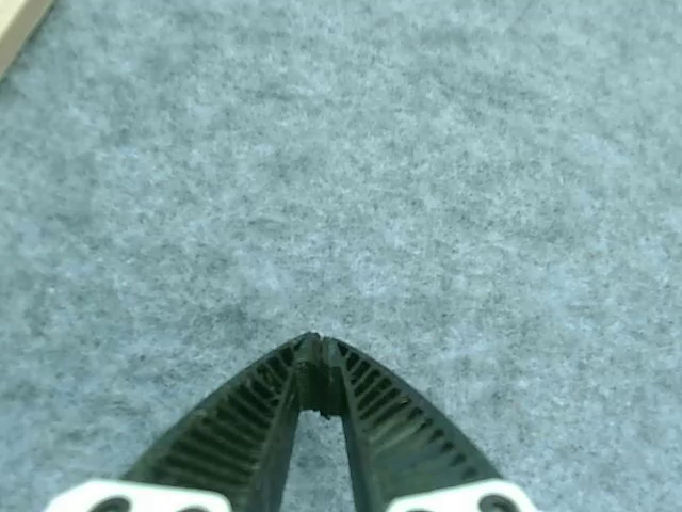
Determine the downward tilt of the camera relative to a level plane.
~76°

